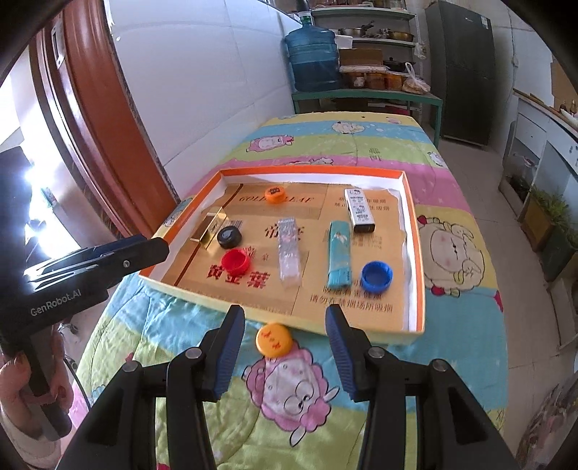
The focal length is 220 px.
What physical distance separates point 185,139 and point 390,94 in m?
1.028

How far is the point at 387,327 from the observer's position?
0.568 ft

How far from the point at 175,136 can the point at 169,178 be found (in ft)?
0.283

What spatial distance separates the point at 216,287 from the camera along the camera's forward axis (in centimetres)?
23.6

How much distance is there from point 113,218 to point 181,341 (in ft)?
1.039

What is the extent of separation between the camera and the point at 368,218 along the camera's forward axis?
0.793 ft

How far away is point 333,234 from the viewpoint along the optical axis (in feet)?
0.770

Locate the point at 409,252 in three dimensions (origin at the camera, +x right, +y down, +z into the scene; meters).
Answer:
(0.129, 0.000, 0.209)

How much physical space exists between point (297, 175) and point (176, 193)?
24.0 cm

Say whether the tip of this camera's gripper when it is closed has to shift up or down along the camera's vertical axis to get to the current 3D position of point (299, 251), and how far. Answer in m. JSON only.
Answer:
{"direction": "up", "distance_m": 0.037}

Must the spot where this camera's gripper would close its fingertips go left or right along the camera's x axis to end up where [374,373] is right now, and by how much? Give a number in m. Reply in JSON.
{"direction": "right", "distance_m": 0.031}

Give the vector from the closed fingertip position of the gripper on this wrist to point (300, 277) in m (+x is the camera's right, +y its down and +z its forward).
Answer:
(0.012, -0.012, 0.093)

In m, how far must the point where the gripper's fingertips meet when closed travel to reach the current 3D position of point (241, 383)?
0.093

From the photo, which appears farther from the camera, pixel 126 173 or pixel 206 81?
pixel 206 81

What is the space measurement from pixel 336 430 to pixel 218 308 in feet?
0.506

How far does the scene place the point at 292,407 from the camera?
0.145 m

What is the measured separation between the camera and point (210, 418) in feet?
0.474

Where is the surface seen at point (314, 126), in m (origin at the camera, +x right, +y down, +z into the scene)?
(0.074, -0.348, 0.538)

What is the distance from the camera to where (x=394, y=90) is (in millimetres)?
847

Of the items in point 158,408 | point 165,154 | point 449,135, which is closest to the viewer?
point 158,408

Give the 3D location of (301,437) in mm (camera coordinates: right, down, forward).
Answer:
(11, 141, 126)

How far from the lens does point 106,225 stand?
0.407 m

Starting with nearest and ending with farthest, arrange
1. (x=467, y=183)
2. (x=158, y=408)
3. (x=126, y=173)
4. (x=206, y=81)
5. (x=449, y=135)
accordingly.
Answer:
(x=158, y=408) < (x=126, y=173) < (x=206, y=81) < (x=467, y=183) < (x=449, y=135)

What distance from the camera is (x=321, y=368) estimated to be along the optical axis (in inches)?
6.37

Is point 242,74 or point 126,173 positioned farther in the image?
point 242,74

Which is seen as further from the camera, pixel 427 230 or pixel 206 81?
pixel 206 81

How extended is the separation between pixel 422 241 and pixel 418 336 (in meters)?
0.131
